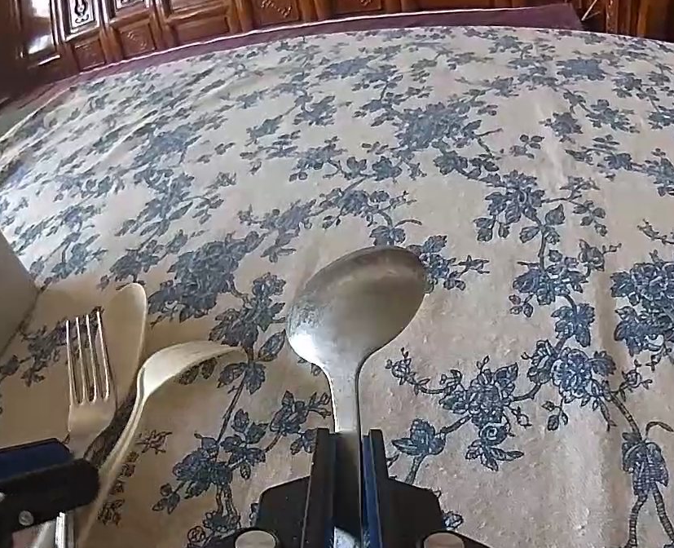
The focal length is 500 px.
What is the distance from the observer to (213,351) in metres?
0.21

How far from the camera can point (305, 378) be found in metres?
0.20

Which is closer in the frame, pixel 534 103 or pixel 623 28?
pixel 534 103

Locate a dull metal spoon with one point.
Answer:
(351, 303)

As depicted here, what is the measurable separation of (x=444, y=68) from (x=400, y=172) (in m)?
0.20

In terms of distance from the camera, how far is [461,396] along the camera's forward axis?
179mm

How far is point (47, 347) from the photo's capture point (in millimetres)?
247

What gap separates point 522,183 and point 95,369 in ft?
0.83

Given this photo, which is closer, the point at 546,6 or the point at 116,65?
the point at 546,6

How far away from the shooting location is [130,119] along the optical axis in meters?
0.51

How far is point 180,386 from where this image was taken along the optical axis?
20.8cm

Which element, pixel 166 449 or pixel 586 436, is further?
pixel 166 449

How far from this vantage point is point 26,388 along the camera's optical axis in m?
0.23

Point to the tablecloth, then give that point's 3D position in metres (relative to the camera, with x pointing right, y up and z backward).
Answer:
[596,181], at (0.151, 0.057, -0.265)

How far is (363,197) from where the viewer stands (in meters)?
0.29

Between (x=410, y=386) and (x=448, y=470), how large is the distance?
3.9 centimetres

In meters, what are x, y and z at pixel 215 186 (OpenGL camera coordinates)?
(-0.084, 0.061, -0.338)

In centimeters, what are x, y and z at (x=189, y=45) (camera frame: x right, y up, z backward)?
(-41.4, 65.3, -127.6)

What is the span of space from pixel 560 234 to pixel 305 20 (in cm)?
117.0
